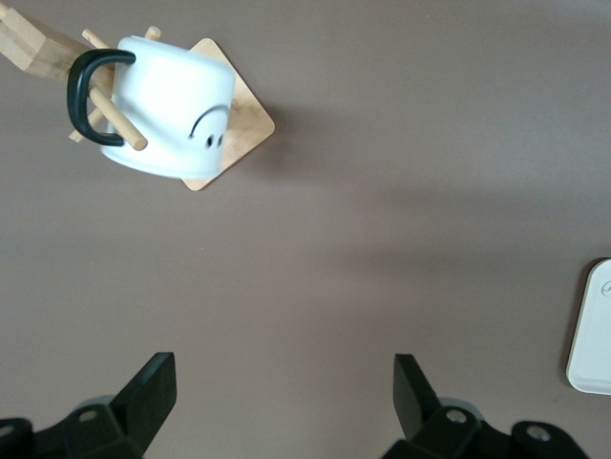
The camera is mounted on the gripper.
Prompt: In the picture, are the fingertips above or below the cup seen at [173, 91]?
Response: below

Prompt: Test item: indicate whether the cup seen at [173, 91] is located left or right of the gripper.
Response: left

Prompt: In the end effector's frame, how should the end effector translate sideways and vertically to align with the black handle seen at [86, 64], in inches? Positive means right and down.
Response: [-4.9, -6.2]

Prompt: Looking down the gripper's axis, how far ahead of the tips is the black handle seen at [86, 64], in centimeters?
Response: 7.2

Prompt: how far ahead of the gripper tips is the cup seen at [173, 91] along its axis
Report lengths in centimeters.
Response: 10.0

